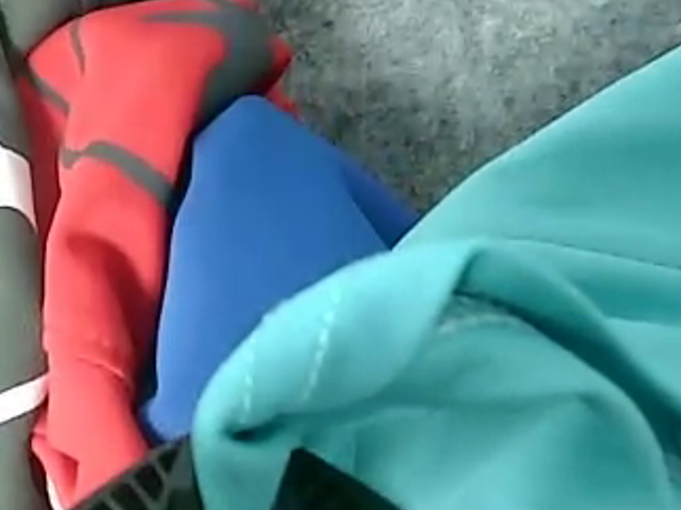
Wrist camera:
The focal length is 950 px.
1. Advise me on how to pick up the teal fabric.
Pinch a raised fold near its stitched edge and lift slowly so it doesn't drag the neighbouring cloth along.
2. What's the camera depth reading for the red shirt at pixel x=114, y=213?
16.1cm
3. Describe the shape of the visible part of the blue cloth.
It is roughly triangular, narrowing to a rounded point at the top.
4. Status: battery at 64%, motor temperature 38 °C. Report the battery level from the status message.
64%
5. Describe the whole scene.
Several pieces of fabric, which look like clothing, lie crumpled together on a mottled grey surface. Teal cloth fills the right side, with blue in the middle, red with dark grey markings to its left, and dark grey with white stripes at the left edge. Dark gripper parts show at the bottom.
